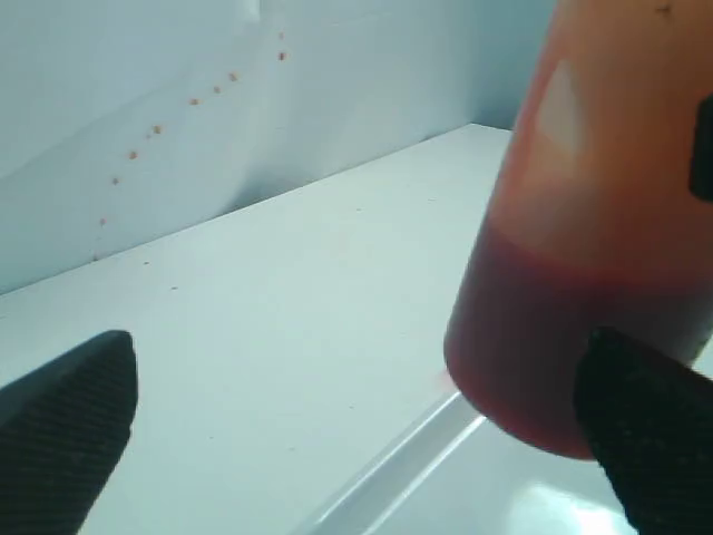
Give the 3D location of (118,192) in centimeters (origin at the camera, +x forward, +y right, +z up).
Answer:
(43.9, -18.7, 4.0)

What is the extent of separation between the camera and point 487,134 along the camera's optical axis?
75.3 centimetres

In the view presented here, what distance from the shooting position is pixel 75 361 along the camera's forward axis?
0.089 m

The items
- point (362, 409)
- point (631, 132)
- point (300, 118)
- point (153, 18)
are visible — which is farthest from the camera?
point (300, 118)

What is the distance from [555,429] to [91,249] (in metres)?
0.404

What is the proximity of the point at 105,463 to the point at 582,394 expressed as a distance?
8.7cm

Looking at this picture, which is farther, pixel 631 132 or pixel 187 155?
pixel 187 155

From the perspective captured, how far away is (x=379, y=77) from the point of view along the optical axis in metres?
0.614

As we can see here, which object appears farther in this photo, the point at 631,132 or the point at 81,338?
the point at 81,338

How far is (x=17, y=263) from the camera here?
399 millimetres

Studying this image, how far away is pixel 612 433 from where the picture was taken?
0.314ft

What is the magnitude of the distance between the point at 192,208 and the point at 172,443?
0.854ft

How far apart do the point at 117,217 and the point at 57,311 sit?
0.310ft

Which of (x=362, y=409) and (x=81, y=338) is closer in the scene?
(x=362, y=409)

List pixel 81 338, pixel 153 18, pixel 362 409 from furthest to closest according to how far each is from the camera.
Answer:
pixel 153 18 > pixel 81 338 > pixel 362 409

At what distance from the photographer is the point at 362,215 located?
1.704ft

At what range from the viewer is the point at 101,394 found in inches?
3.70

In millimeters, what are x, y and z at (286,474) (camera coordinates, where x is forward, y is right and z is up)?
(261, -32, -109)

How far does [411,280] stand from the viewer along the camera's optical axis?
415 mm

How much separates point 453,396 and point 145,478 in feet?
0.513

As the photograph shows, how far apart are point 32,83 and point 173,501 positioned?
0.283 m

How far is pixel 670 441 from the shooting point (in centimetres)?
8.3

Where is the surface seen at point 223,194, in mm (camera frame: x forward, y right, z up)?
(516, -123, 46)
